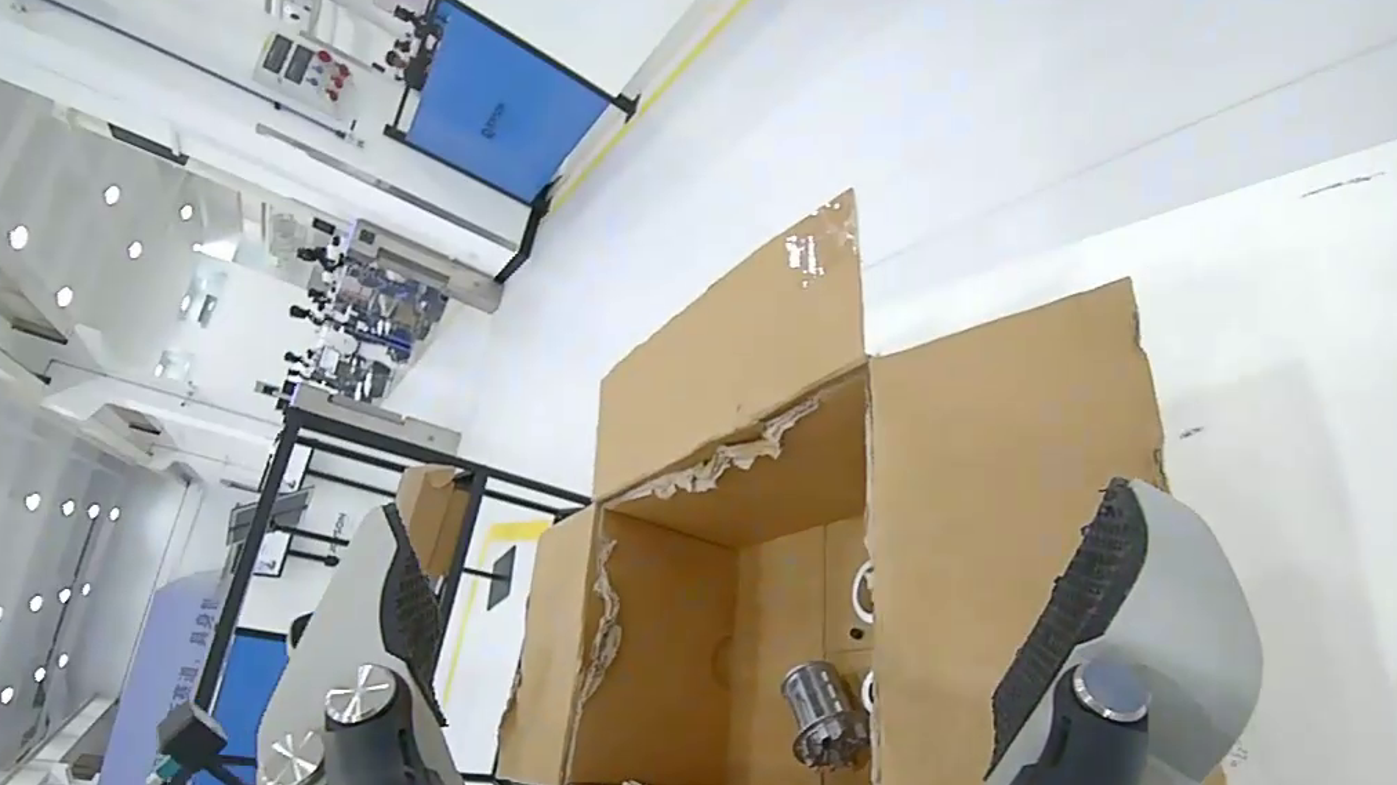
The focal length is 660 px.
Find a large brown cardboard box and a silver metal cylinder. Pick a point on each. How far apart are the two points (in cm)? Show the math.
Large brown cardboard box: at (765, 457), depth ~ 43.9 cm
Silver metal cylinder: at (833, 730), depth ~ 44.8 cm
Offset across the image ~ 19.2 cm
Depth offset = 44.8 - 43.9 = 0.9 cm
Straight-line distance = sqrt(offset across the image**2 + depth offset**2) = sqrt(19.2**2 + 0.9**2) = 19.2 cm
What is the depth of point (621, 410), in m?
0.560
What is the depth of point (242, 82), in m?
3.811
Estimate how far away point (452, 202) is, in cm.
448.7
